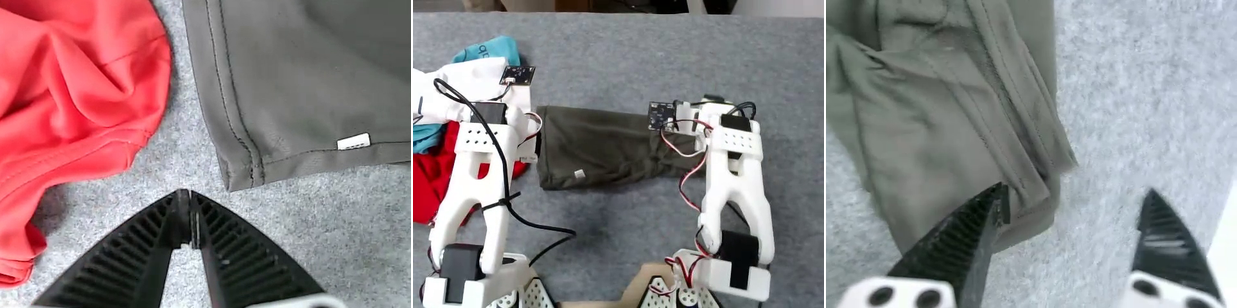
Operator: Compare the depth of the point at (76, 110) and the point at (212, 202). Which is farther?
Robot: point at (76, 110)
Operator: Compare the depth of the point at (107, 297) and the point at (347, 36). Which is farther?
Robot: point at (347, 36)
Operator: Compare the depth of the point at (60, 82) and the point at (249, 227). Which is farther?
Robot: point at (60, 82)
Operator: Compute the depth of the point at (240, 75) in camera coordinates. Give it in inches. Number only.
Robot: 7.9
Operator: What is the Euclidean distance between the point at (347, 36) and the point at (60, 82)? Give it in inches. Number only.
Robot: 5.8
